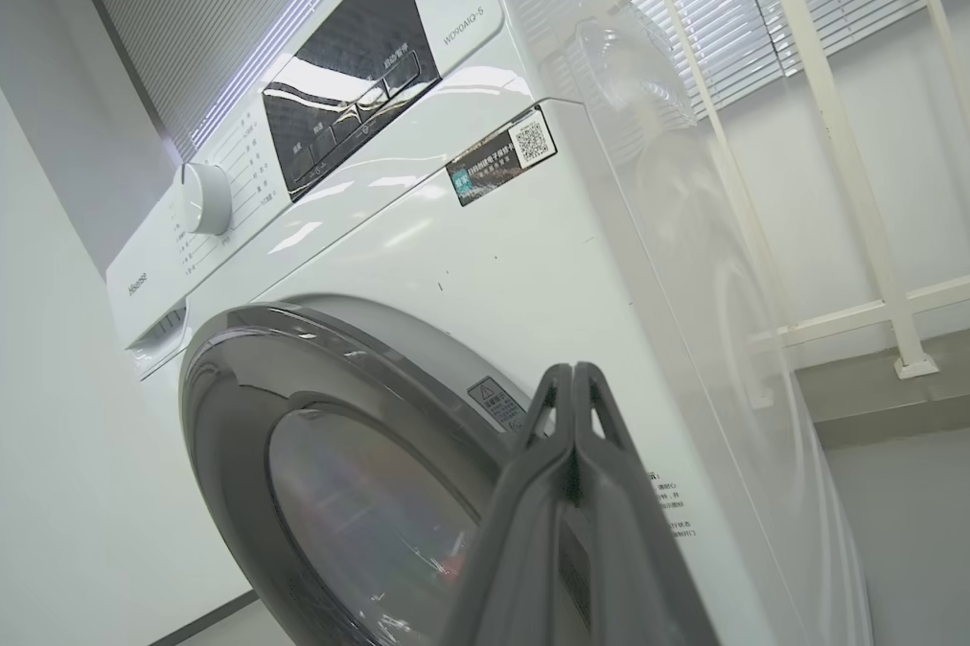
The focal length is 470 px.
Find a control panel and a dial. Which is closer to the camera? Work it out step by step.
Control panel: pixel (348, 71), depth ≈ 28.3 cm
Dial: pixel (205, 199), depth ≈ 34.2 cm
Depths: 28.3 < 34.2
Closer: control panel
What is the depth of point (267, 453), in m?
0.426
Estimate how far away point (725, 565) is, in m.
0.232
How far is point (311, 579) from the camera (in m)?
0.475
